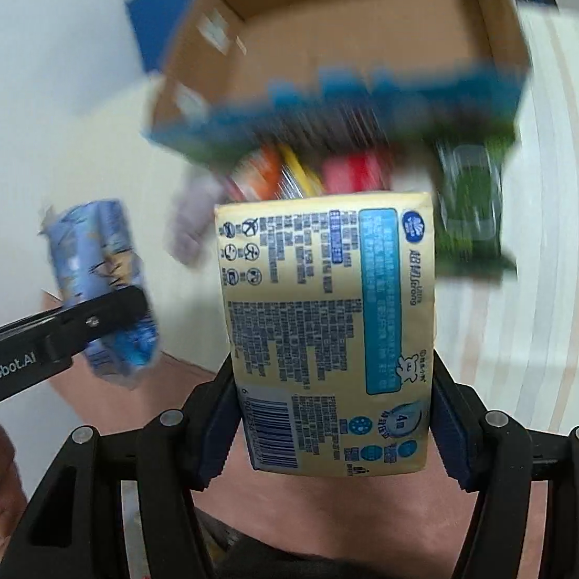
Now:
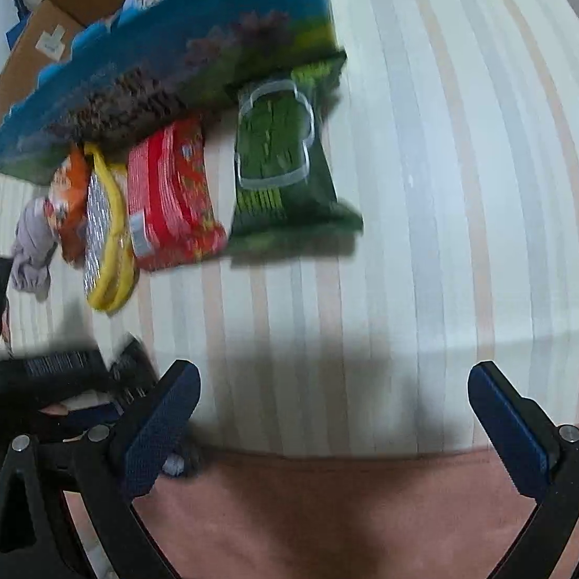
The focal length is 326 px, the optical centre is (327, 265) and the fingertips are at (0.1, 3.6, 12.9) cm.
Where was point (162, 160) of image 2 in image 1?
[368, 181]
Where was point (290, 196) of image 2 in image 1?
[479, 248]
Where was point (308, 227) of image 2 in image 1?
[479, 262]
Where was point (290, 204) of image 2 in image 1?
[476, 248]
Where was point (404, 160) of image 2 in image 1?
[543, 219]
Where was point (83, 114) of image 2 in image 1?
[293, 125]
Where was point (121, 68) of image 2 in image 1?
[352, 107]
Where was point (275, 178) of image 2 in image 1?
[471, 229]
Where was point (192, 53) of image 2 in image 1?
[412, 111]
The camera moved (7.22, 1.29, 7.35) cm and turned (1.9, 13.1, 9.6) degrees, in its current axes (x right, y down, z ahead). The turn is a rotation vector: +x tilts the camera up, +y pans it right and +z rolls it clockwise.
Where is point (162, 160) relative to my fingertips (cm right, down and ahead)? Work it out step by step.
Same point in image 1: (368, 181)
Lens distortion: too large to triangulate
Depth by eye ≈ 19.3 cm
Right of the camera ≈ -11.2 cm
Down from the camera ≈ -7.1 cm
From the fingertips = (right, down, depth) − fingertips = (-11.2, -7.1, 19.3) − (0.1, 3.6, 12.9) = (-11.3, -10.7, 6.4) cm
Between the fingers? no
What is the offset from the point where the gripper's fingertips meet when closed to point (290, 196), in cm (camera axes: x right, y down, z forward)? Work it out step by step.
Same point in image 1: (479, 248)
Lens distortion: too large to triangulate
Depth by eye ≈ 16.5 cm
Right of the camera = (x − centre x) × depth ÷ focal length = (290 − 327) × 16.5 ÷ 326 = -1.9 cm
Down from the camera = (y − centre y) × depth ÷ focal length = (196 − 265) × 16.5 ÷ 326 = -3.5 cm
From the fingertips = (right, down, depth) − fingertips = (-1.9, -3.5, 16.5) − (0.1, 3.6, 12.9) = (-2.0, -7.1, 3.6) cm
Between the fingers? no
